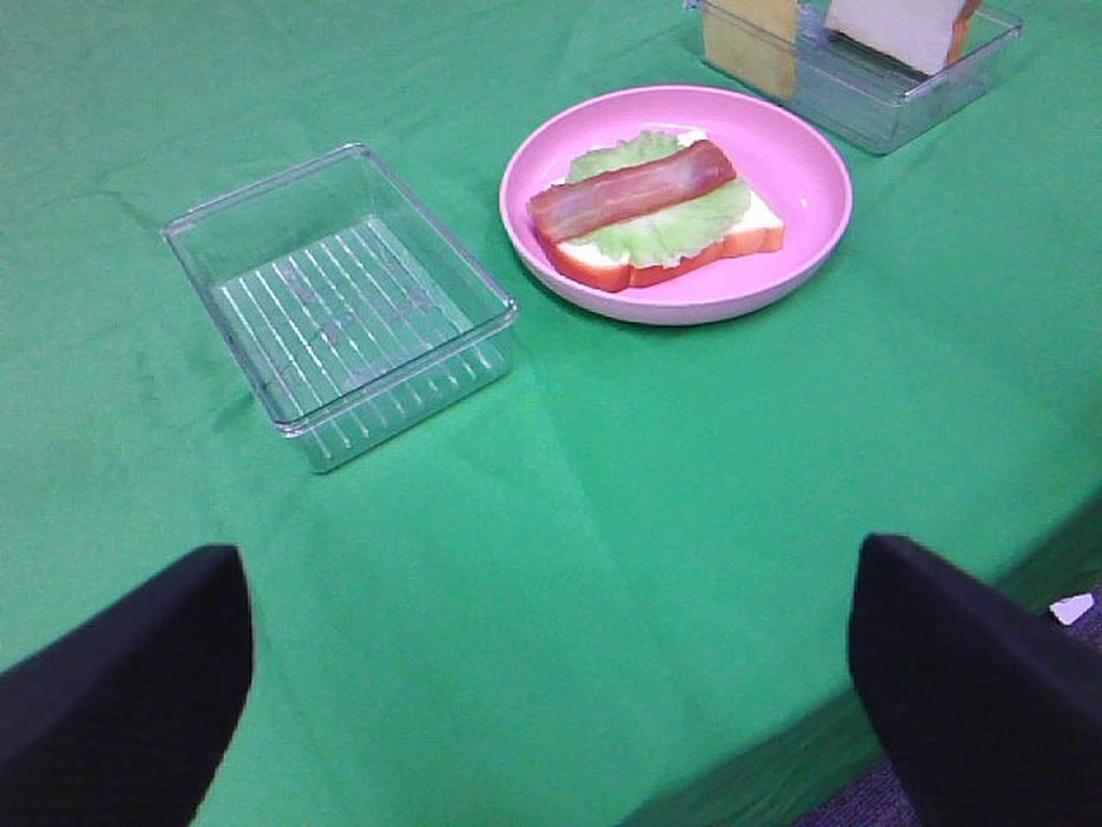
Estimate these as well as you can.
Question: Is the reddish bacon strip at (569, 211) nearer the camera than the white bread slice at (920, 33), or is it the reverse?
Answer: reddish bacon strip

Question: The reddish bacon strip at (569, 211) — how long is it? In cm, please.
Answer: 12.5

